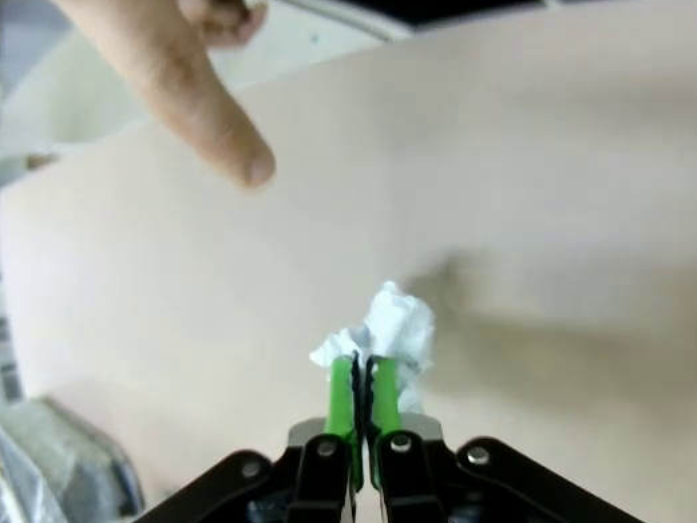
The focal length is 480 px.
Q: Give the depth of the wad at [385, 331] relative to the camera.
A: approximately 0.154 m
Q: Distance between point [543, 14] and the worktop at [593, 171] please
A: approximately 0.060 m
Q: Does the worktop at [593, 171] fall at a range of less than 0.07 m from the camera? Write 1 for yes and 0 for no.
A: 0
